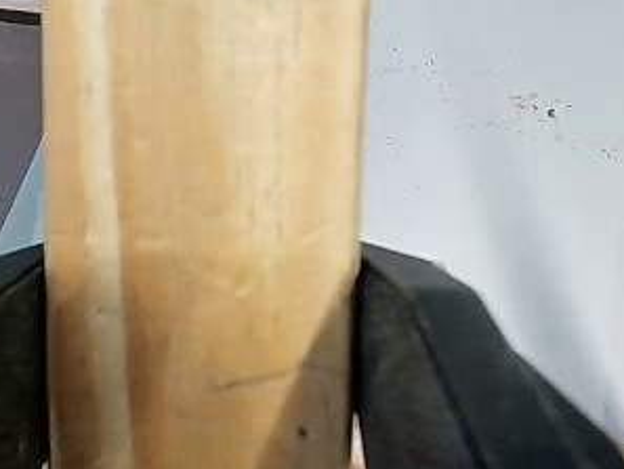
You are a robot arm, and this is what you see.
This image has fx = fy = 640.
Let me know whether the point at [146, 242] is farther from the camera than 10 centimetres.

no

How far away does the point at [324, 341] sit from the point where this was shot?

8 centimetres

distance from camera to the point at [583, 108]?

53 centimetres

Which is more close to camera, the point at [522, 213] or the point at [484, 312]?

the point at [484, 312]

